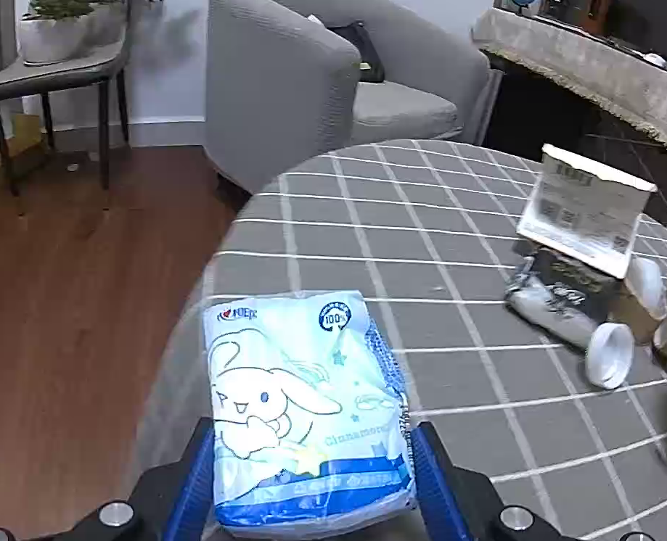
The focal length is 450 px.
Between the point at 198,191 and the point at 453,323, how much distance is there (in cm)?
122.8

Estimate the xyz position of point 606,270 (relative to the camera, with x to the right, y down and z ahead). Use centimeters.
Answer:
(16.7, -0.4, 23.7)

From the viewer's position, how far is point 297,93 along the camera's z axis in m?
0.87

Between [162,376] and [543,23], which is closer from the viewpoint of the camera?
[162,376]

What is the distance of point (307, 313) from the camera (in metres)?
0.14

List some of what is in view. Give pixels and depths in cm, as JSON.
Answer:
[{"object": "round table", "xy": [464, 243], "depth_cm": 26.9}]

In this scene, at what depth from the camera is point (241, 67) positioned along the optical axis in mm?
961

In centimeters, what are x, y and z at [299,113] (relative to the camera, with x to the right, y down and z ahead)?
(-6.8, -32.8, 88.9)

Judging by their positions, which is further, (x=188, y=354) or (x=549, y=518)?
(x=188, y=354)

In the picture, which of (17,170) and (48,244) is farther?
(17,170)

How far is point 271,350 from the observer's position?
0.414 feet

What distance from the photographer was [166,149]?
1.53 m

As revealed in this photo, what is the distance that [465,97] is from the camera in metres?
1.23

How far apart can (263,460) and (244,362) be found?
3.0 centimetres

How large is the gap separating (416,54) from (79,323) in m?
1.20

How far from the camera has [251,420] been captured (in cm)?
10.9

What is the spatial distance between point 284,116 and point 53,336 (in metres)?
0.68

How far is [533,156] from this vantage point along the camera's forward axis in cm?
161.0
